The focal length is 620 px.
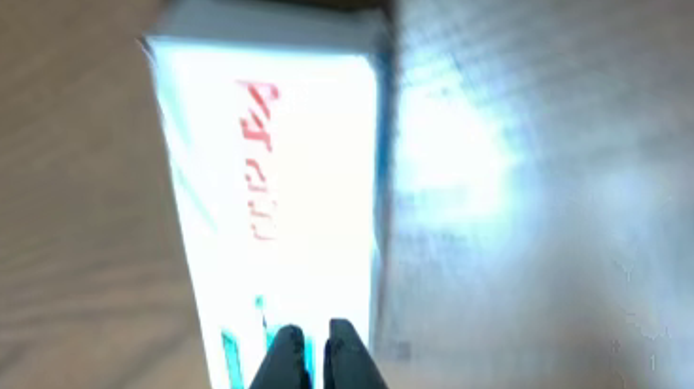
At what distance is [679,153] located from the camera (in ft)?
0.478

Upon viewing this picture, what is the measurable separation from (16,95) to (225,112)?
82 millimetres

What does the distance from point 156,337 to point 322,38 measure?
0.152 meters

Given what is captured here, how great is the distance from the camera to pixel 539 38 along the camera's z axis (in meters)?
0.135

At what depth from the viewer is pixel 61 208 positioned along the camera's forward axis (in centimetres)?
19.9

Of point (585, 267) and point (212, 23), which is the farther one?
point (585, 267)

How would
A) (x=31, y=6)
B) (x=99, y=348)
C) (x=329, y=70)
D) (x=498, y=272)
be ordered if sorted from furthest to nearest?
(x=99, y=348)
(x=498, y=272)
(x=31, y=6)
(x=329, y=70)

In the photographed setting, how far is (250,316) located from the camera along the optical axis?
0.181 m

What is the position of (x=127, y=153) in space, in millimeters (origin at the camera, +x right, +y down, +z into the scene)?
(-65, -12, 178)

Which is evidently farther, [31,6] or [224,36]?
[31,6]

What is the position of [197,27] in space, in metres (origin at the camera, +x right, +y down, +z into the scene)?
(-0.033, -0.037, 0.130)

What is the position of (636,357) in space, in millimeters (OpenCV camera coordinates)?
(84, 47, 189)

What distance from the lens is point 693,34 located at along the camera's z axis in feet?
0.421

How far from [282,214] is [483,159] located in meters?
0.052

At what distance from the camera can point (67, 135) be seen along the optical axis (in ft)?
0.585

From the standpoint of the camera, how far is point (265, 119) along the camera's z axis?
13.3 centimetres

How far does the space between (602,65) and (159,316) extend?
169 mm

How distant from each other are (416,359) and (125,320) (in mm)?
109

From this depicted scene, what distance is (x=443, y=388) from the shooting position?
0.707ft

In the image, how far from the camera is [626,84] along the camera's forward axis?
0.451 ft

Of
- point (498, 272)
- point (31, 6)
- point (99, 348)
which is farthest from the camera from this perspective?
point (99, 348)

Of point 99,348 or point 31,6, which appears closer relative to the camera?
point 31,6
